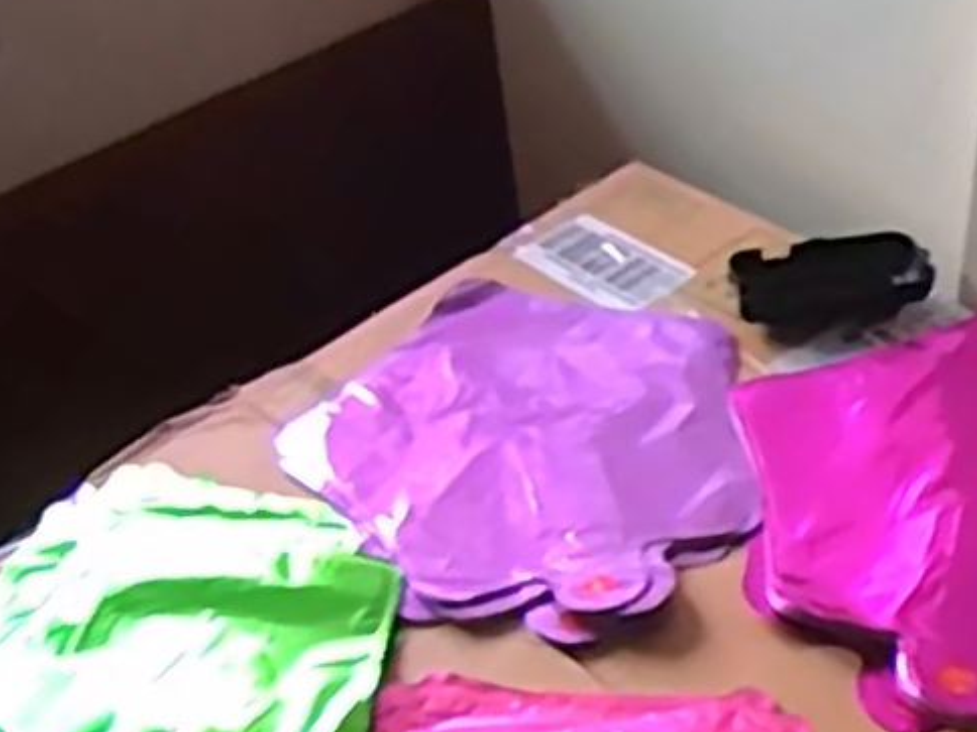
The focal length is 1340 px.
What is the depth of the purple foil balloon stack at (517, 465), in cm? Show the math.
Edge pixels: (279, 465), (752, 465)
True span ≈ 24.3 cm
Span in the image = 752 − 279 = 473 px
Distance = focal length × true span ÷ span in the image = 1340 × 24.3 ÷ 473 = 68.8 cm
